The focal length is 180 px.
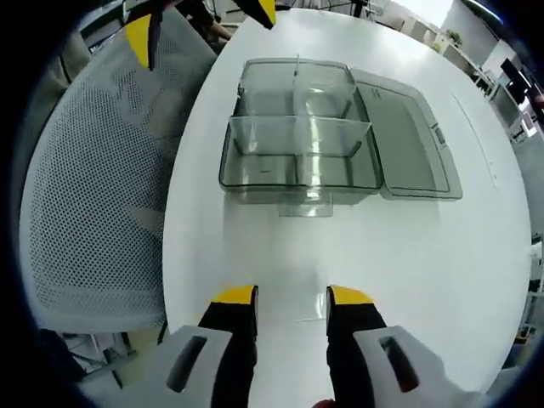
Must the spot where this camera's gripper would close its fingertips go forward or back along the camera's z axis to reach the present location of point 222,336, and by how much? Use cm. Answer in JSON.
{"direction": "back", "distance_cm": 7.3}

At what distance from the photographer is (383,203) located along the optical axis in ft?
0.528

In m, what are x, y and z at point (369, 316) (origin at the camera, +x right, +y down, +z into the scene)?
(0.038, 0.051, 0.065)

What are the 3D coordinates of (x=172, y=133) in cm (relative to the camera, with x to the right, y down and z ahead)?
(-16.0, -10.3, 20.0)

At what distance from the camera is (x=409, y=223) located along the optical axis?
0.156 meters

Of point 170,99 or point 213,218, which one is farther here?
point 170,99

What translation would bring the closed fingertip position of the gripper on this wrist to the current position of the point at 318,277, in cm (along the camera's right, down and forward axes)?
(1.6, 0.5, 1.5)

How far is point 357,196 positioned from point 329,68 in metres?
0.155

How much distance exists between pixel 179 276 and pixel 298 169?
0.505 feet

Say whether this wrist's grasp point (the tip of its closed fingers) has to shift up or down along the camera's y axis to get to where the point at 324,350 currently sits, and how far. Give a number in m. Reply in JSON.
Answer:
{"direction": "down", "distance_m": 0.077}

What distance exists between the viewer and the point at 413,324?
127 millimetres

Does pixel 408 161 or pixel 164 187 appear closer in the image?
pixel 408 161

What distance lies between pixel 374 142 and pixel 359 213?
2.63 inches

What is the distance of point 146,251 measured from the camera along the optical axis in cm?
14.9

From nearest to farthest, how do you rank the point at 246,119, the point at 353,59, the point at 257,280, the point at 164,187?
the point at 246,119 → the point at 257,280 → the point at 164,187 → the point at 353,59

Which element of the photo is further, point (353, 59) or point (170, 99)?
point (353, 59)

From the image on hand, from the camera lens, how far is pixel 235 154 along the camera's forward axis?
0.149 m

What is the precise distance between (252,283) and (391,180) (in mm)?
161

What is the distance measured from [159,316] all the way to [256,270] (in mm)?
132

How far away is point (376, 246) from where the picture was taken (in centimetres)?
15.0

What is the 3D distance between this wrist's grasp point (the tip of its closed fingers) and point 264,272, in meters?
0.033

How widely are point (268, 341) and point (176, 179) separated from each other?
0.183 metres

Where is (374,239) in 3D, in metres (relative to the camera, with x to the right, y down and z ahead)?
(0.083, 0.030, 0.152)

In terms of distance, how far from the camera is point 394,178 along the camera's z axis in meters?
0.155

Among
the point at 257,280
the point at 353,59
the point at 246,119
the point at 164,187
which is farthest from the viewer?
the point at 353,59

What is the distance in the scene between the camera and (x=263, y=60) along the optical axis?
152 millimetres

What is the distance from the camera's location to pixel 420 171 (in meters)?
0.160
